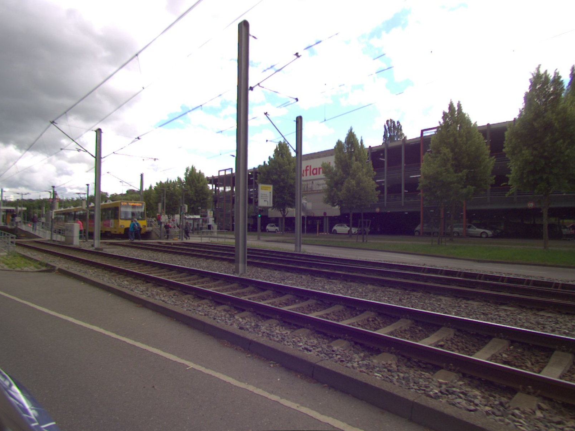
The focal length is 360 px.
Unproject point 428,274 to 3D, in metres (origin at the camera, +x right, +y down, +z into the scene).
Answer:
(3.72, 1.52, 9.26)

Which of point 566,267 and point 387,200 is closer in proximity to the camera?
point 566,267

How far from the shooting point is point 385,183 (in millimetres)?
43205

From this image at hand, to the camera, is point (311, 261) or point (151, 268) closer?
point (151, 268)

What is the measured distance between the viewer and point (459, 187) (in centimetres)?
2321

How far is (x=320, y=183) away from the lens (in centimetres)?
5083

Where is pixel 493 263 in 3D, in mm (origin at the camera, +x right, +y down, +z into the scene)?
(10245, 2299, 17391)

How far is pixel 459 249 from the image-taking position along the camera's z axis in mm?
21016

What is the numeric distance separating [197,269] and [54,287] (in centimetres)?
336

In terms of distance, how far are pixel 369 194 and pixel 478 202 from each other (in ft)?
49.6

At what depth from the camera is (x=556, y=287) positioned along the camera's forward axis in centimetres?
708

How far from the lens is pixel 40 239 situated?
30868 millimetres

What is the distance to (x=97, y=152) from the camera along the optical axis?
76.5 ft

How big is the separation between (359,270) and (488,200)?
96.4 ft

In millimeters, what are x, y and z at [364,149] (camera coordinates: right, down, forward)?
(7888, -6527, 36345)

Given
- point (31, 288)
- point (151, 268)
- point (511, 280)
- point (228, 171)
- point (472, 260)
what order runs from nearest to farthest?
1. point (31, 288)
2. point (511, 280)
3. point (151, 268)
4. point (472, 260)
5. point (228, 171)

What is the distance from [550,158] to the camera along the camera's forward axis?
1909cm

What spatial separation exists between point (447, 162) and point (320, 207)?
27182 millimetres

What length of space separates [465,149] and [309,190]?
27.6 meters

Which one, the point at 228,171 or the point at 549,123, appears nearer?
the point at 549,123

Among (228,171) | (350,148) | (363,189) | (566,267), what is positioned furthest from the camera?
(228,171)

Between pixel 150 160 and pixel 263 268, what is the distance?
16.8m

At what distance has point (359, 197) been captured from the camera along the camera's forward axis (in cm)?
3067
